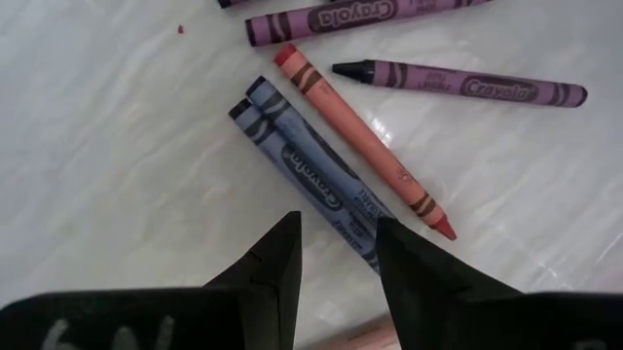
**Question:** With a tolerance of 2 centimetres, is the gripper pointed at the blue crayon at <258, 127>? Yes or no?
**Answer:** No

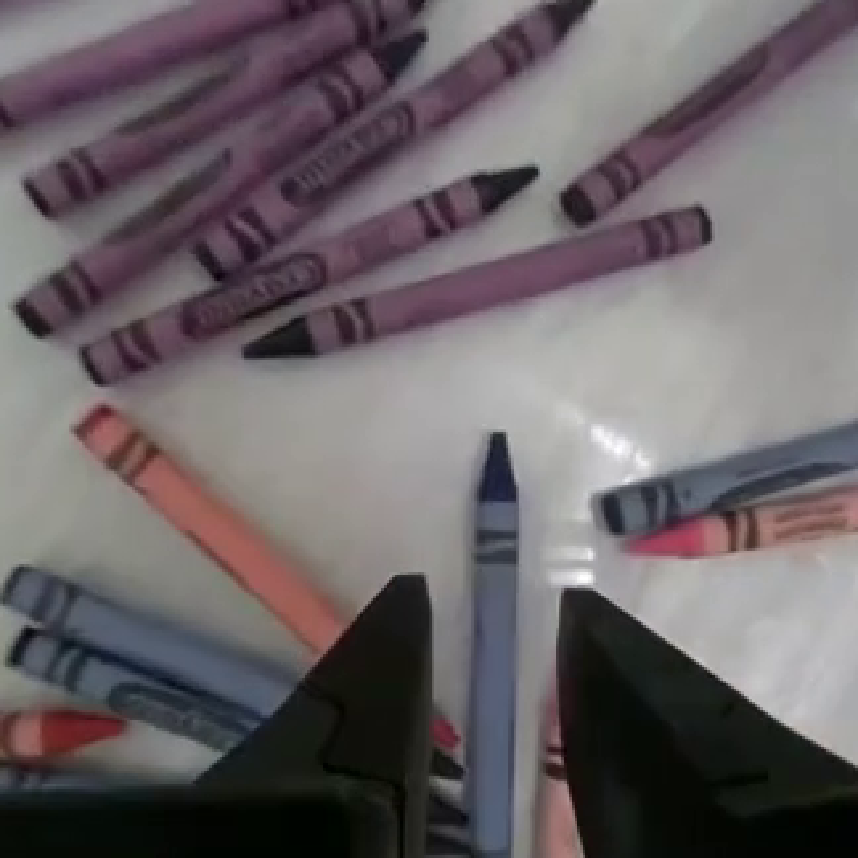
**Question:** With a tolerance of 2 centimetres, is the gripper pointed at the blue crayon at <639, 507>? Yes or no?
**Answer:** No

